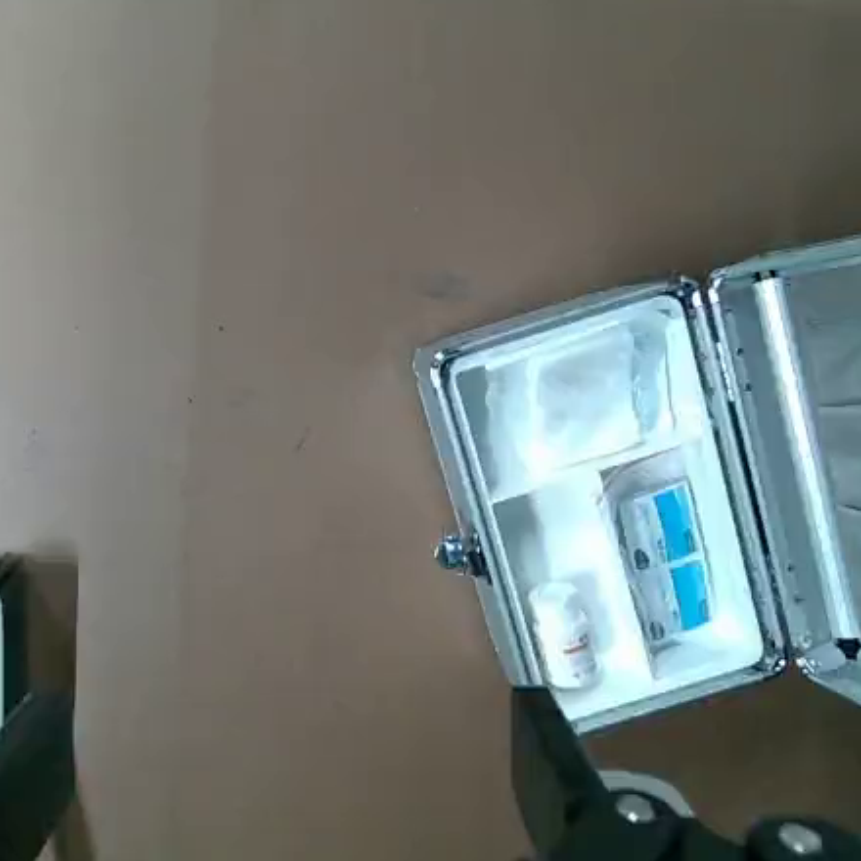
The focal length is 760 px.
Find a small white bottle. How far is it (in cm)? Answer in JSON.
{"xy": [560, 621], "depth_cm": 46.4}
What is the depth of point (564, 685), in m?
0.467
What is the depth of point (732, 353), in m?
0.430
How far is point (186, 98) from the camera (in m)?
0.524
